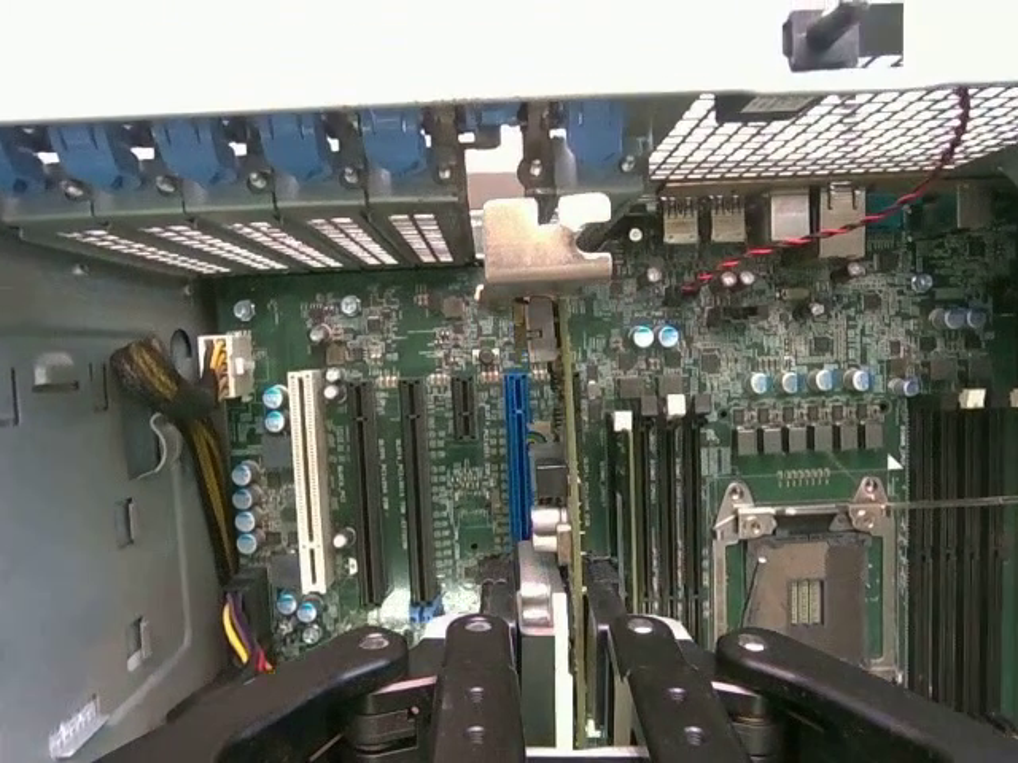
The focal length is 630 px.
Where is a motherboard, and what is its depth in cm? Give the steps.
Location: (743, 390)
Edge pixels: (231, 451), (912, 436)
Span in pixels = sqrt((912 - 231)^2 + (451 - 436)^2) = 681 px
Actual span: about 27.6 cm
Depth = focal length * actual span / span in pixels = 630 * 27.6 / 681 = 25.5 cm
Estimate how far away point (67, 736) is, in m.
0.162
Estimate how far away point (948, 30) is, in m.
0.098
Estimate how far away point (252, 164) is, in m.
0.135
